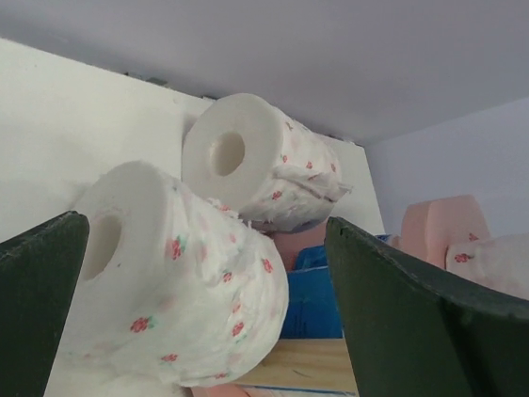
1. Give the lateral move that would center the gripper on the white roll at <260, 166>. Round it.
right 4 centimetres
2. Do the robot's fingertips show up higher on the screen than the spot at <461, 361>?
yes
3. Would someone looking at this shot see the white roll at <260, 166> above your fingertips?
yes
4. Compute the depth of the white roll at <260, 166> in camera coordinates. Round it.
32 centimetres
